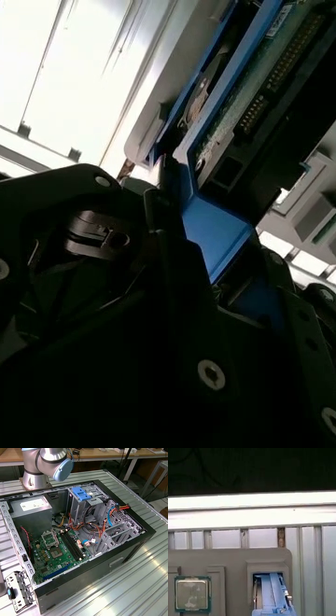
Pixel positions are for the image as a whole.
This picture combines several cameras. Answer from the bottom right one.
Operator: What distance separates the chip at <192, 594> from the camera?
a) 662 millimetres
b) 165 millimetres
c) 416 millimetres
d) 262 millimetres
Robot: d
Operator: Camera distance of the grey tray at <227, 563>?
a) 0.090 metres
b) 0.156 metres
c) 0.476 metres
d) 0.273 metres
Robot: d
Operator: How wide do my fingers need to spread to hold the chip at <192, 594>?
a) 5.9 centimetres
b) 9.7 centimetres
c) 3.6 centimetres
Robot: c
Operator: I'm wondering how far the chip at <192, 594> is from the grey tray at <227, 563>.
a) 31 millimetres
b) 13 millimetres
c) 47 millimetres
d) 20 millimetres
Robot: c
